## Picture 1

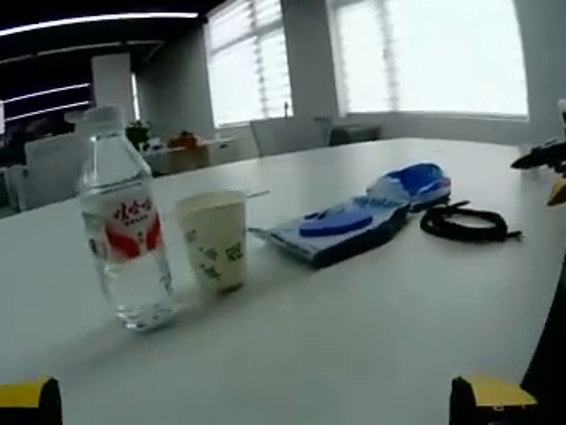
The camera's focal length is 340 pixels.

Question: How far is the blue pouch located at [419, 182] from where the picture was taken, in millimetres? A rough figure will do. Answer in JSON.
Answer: {"estimate_mm": 552}

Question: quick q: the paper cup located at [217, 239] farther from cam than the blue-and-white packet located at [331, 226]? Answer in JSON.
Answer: {"estimate": false}

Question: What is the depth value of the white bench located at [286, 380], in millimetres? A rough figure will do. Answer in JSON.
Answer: {"estimate_mm": 190}

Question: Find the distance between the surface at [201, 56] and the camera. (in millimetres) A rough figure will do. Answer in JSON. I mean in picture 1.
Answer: {"estimate_mm": 4774}

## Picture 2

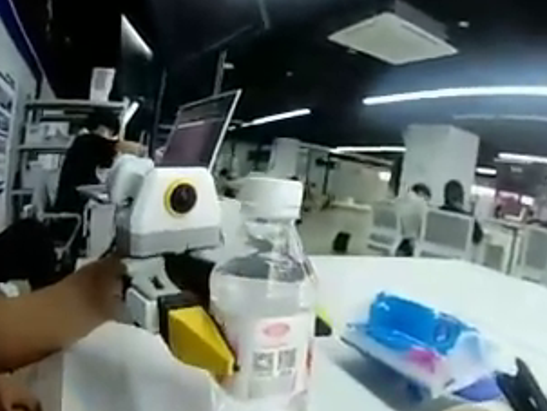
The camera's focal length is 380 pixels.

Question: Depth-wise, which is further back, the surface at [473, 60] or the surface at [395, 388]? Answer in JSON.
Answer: {"estimate": "surface at [473, 60]"}

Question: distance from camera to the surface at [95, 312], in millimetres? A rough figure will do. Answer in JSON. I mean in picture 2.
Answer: {"estimate_mm": 329}

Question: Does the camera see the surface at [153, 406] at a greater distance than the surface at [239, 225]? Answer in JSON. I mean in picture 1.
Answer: {"estimate": false}

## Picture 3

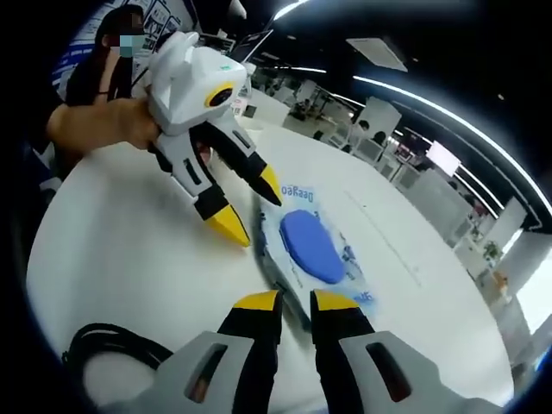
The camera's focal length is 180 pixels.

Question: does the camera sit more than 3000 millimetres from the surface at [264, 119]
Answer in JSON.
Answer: {"estimate": false}

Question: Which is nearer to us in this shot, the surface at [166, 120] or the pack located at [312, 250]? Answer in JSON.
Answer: {"estimate": "surface at [166, 120]"}

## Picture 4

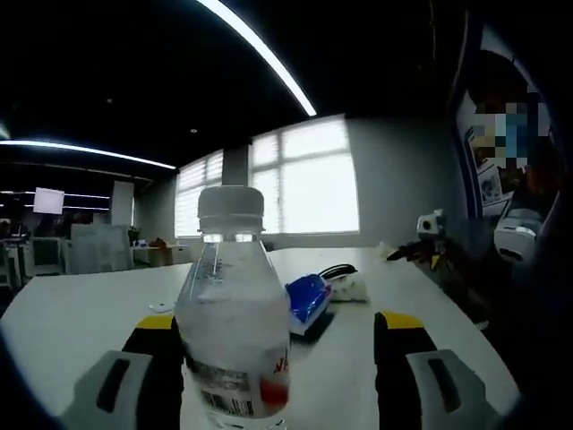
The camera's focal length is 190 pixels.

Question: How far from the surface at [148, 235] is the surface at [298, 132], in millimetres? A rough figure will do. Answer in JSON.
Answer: {"estimate_mm": 5536}

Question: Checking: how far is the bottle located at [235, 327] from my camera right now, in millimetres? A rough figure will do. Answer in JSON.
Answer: {"estimate_mm": 64}

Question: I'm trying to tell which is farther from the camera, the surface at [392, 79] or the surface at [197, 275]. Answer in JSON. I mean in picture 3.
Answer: {"estimate": "surface at [392, 79]"}

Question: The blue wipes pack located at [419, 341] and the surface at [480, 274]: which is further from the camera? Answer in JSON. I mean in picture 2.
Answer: {"estimate": "surface at [480, 274]"}

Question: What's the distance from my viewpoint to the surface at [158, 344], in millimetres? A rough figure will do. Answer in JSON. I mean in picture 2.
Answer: {"estimate_mm": 383}

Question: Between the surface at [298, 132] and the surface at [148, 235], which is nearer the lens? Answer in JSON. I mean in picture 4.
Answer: {"estimate": "surface at [298, 132]"}

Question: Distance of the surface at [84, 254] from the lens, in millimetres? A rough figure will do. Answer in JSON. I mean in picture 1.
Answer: {"estimate_mm": 434}

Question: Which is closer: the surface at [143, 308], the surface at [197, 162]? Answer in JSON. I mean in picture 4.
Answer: {"estimate": "surface at [143, 308]"}

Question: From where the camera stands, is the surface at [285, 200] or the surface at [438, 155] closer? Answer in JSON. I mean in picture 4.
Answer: {"estimate": "surface at [438, 155]"}

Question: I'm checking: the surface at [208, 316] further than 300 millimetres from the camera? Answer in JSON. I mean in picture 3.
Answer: {"estimate": false}

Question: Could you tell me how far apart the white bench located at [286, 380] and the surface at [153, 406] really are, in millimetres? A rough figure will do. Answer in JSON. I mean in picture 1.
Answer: {"estimate_mm": 83}

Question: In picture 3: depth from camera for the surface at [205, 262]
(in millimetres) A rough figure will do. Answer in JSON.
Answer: {"estimate_mm": 151}

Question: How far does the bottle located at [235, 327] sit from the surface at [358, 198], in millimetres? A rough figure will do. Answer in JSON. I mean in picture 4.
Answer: {"estimate_mm": 2597}

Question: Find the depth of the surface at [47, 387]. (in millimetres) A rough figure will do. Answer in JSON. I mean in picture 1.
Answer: {"estimate_mm": 80}

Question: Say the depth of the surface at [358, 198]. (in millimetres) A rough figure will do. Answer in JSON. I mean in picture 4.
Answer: {"estimate_mm": 2413}

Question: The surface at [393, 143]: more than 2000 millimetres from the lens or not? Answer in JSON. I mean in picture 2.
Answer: {"estimate": true}

